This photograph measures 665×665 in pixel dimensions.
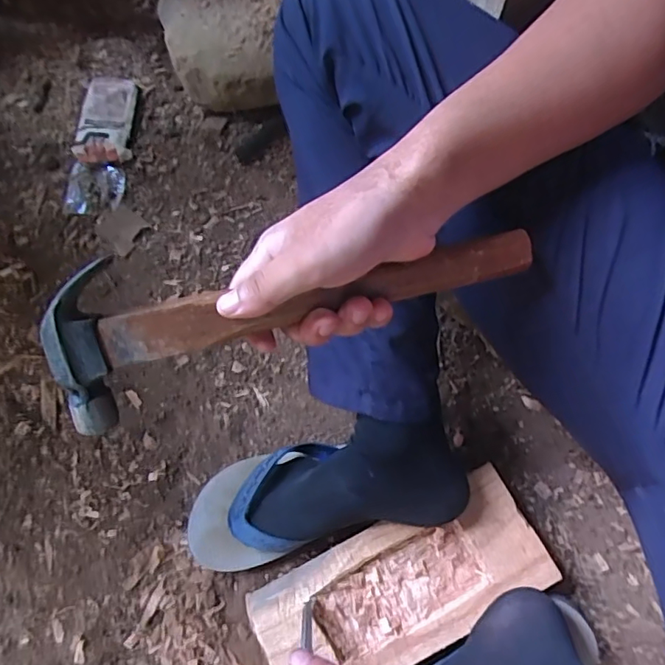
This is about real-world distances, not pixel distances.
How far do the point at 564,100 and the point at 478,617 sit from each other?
0.413m

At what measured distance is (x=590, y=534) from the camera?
517mm

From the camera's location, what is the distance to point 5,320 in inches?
24.88

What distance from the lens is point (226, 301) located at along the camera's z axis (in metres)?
0.283

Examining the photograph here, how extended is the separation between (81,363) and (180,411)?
34.3cm

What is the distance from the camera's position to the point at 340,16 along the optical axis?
1.127ft

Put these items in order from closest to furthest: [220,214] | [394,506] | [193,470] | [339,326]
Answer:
1. [339,326]
2. [394,506]
3. [193,470]
4. [220,214]

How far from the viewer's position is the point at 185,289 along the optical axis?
635mm

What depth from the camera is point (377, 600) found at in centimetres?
49.5

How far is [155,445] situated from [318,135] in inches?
15.31

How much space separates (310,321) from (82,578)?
43.5 centimetres

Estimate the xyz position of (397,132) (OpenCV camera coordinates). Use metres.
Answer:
(0.044, -0.134, 0.357)

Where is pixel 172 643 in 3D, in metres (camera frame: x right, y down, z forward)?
(-0.156, 0.304, 0.521)

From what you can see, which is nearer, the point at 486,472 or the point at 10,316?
the point at 486,472

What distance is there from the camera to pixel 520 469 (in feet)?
1.812

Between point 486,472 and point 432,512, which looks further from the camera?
point 486,472

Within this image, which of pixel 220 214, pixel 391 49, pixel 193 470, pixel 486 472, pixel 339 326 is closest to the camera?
pixel 339 326

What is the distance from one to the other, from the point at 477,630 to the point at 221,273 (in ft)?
1.482

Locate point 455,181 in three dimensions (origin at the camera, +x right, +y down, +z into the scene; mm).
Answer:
(65, -79, 281)

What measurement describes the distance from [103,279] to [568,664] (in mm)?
598

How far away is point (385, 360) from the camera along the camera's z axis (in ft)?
1.450

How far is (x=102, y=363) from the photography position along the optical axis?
288 mm

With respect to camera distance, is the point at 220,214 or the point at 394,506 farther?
the point at 220,214
